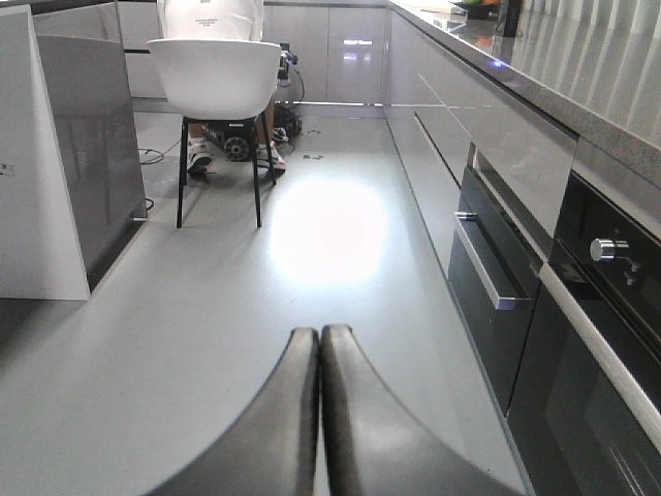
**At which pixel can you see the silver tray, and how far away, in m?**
This image doesn't seem to have a silver tray in it.

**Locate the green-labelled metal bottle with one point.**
I can't tell, because I don't see any green-labelled metal bottle.

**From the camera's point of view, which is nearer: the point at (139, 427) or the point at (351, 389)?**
The point at (351, 389).

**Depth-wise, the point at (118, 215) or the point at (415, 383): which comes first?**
The point at (415, 383).

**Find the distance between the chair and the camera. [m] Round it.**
2.0 m.

